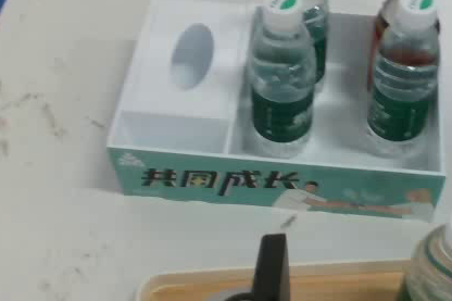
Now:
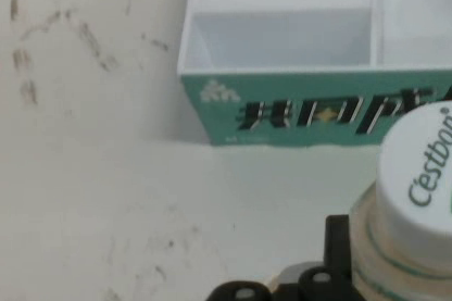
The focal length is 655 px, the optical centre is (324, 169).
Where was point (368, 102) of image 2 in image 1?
[224, 176]
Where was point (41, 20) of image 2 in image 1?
[16, 98]
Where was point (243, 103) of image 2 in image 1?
[146, 168]
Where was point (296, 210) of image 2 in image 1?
[173, 239]
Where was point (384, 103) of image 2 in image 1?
[233, 178]
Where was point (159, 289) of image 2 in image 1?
[76, 282]
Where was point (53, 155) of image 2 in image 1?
[14, 191]
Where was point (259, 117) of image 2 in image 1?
[155, 178]
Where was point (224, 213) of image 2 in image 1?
[125, 238]
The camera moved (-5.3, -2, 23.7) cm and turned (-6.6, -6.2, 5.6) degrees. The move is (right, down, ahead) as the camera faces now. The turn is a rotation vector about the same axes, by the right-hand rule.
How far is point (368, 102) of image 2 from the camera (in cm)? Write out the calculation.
Match in image 1: (224, 176)
Lens distortion: small
Without the rotation = (224, 176) rotated by (6.6, 6.2, -5.6) degrees = (293, 107)
Disparity in x = 293 - 368 = -75 px
Pixels from centre = 293 - 324 = -31 px
Depth = (focal length * move right - pixels from centre * move ahead) / disparity = (655 * (-5.3) - (-31) * 23.7) / (-75) = (-3471.5 - (-734.7)) / (-75) = -2736.8 / (-75) = 36.5 cm
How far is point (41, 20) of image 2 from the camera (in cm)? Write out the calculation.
Match in image 1: (16, 98)
Lens distortion: small
Without the rotation = (16, 98) rotated by (6.6, 6.2, -5.6) degrees = (86, 52)
Disparity in x = 86 - 41 = 45 px
Pixels from centre = 86 - 324 = -238 px
Depth = (focal length * move right - pixels from centre * move ahead) / disparity = (655 * (-5.3) - (-238) * 23.7) / 45 = (-3471.5 - (-5640.6)) / 45 = 2169.1 / 45 = 48.2 cm
